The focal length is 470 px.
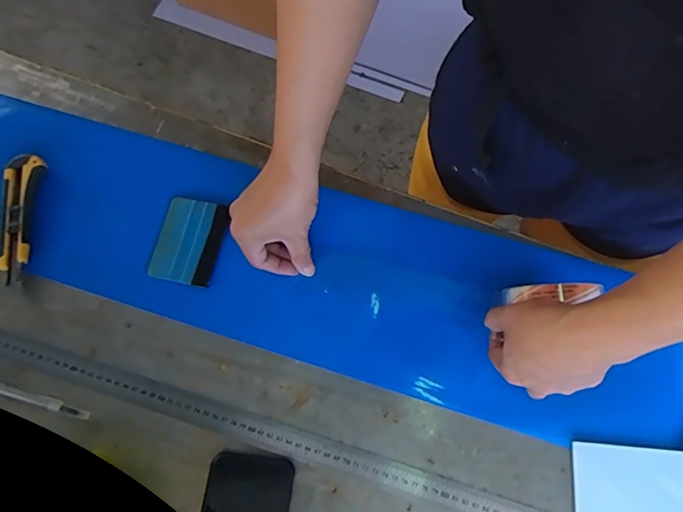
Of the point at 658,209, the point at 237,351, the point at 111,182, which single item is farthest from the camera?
the point at 111,182

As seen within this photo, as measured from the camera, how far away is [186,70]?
4.971ft

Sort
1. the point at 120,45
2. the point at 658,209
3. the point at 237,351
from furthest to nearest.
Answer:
the point at 120,45
the point at 237,351
the point at 658,209

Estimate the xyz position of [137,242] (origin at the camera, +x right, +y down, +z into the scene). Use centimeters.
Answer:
(-23.0, -1.6, 54.0)

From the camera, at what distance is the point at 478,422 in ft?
1.543

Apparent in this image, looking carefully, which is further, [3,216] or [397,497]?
[3,216]

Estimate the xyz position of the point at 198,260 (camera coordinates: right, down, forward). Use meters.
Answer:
(-0.158, 0.005, 0.529)

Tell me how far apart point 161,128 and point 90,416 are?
0.339 m

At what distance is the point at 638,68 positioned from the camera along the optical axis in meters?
0.272

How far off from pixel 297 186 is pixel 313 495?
29.7 cm

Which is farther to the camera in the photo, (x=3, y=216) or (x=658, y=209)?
(x=3, y=216)

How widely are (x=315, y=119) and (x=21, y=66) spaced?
46.8cm

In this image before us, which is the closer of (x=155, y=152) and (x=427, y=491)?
(x=427, y=491)

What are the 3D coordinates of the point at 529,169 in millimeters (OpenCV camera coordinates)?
(187, -86, 459)

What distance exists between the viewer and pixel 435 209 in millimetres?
542

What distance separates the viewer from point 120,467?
474 mm

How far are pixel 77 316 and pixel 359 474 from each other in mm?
343

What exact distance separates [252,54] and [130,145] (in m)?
1.066

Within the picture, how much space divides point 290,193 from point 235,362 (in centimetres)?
19.1

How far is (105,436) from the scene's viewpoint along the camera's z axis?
1.585ft

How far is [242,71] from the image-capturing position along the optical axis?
4.952 feet

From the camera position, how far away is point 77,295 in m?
0.525

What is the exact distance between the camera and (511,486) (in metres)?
0.447
